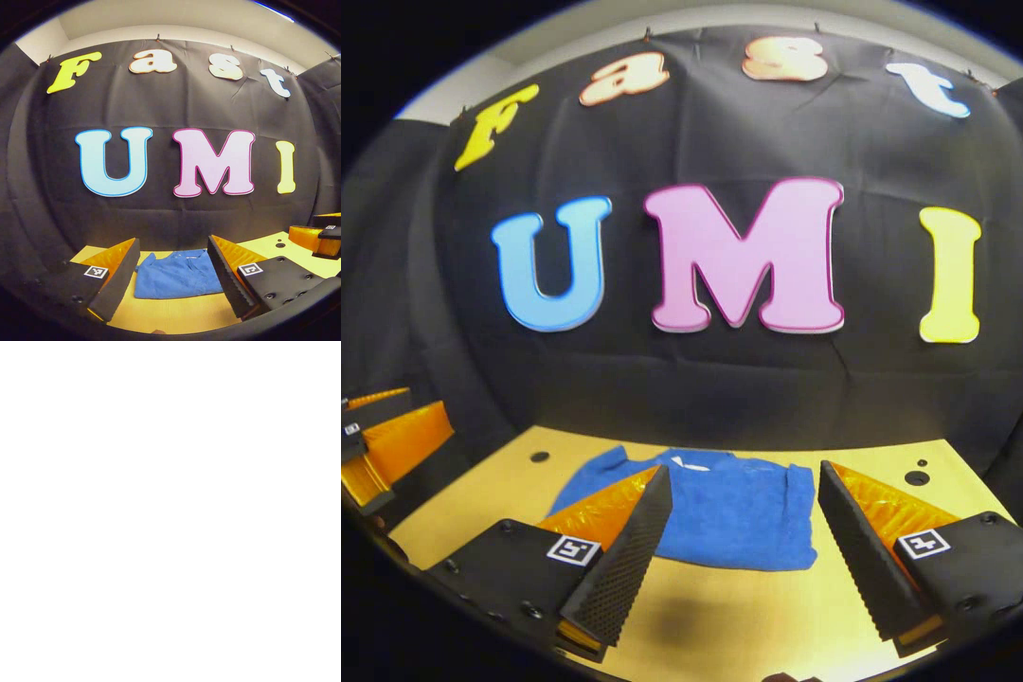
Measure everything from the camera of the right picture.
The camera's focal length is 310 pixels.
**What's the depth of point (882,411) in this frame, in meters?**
Estimated at 0.514m.

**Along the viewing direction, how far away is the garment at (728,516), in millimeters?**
That's 416mm.

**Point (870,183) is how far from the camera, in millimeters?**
407mm.

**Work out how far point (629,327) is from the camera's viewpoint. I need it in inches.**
Around 24.0in.

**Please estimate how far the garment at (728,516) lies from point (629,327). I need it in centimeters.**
My estimate is 43.6cm.

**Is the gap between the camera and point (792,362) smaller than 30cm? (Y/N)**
N

